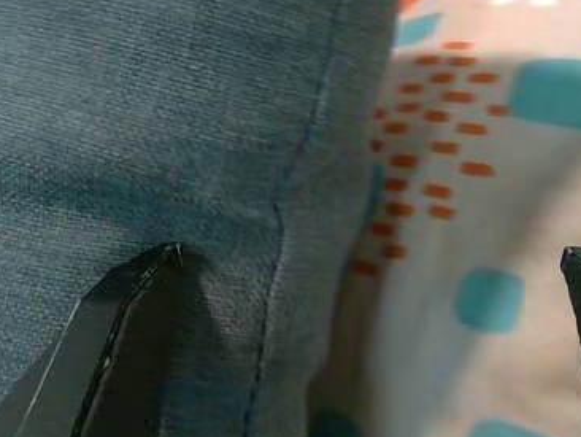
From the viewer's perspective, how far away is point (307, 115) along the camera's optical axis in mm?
109

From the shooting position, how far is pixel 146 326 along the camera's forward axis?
9.5 centimetres

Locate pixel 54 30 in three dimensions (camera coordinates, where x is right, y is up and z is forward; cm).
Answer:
(-3.9, 3.1, 10.8)

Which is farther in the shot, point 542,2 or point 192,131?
point 542,2

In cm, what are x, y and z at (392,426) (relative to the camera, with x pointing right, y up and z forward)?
(2.5, -4.9, 15.6)

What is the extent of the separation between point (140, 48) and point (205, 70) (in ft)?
0.036

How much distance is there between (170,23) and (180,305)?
0.150ft

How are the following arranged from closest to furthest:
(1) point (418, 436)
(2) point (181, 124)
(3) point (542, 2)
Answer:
(2) point (181, 124), (1) point (418, 436), (3) point (542, 2)

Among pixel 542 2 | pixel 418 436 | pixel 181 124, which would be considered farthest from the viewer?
pixel 542 2

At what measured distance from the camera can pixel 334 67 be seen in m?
0.111

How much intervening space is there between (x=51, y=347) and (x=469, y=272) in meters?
0.111

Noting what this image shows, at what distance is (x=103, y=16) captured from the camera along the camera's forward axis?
105 mm

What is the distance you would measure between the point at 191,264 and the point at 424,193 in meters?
0.093

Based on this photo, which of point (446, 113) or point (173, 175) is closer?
point (173, 175)

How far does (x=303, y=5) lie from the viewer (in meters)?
0.107

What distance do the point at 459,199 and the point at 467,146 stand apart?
1.8 centimetres

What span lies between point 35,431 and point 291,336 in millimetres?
52

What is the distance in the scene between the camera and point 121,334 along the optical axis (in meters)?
0.085

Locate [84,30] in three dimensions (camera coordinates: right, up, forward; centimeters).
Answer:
(-3.3, 3.1, 10.6)

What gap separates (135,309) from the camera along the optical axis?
0.300 ft

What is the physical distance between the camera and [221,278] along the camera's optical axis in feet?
0.359

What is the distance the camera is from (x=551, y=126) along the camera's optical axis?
0.568 feet
